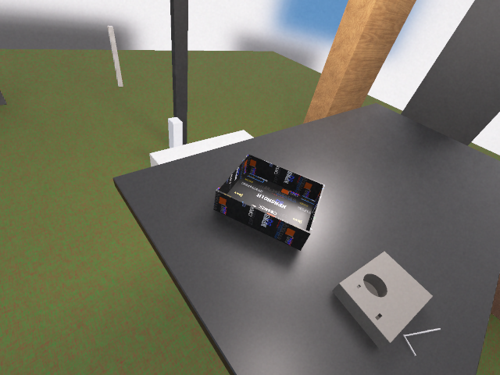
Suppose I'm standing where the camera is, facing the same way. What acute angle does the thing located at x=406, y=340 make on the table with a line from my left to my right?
About 11°.

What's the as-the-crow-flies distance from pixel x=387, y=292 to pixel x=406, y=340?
About 7.6 cm.

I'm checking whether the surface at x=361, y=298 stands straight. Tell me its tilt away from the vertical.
About 90°.

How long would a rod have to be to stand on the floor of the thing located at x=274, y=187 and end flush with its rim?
About 5.7 cm.

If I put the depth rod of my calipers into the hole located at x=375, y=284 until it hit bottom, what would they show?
About 2.9 cm.

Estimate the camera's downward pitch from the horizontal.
About 41°.

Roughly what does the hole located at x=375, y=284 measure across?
About 4.4 cm.

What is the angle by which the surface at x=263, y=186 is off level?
About 0°.

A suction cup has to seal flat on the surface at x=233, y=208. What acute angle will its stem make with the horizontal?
About 0°.

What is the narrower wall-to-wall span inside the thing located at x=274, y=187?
About 16.8 cm.

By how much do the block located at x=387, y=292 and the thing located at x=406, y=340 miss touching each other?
About 1.0 cm.

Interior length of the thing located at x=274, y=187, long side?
About 20.6 cm.

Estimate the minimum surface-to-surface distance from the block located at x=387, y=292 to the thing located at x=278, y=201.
About 9.5 cm.

